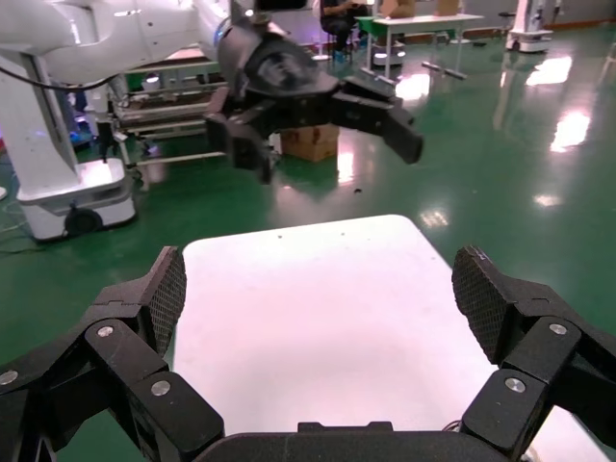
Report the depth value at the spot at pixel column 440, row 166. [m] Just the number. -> 2.78
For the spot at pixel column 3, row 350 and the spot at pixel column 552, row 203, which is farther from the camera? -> spot at pixel column 552, row 203
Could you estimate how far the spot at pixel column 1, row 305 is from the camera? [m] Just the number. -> 1.73
